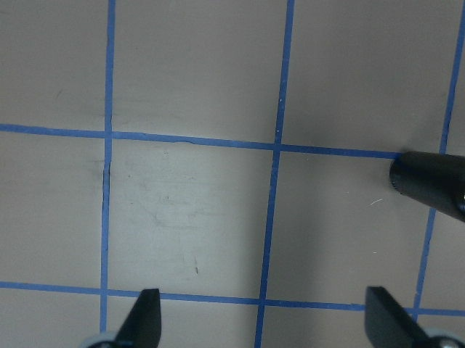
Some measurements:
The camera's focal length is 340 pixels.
L/R of the bottle seen at (429,185) w.r.t. gripper: right
the bottle seen at (429,185) above/below tool axis (wrist cam) (cm; count up as positive): 2.2
sensor-to-bottle seen at (429,185) distance (cm): 38.4
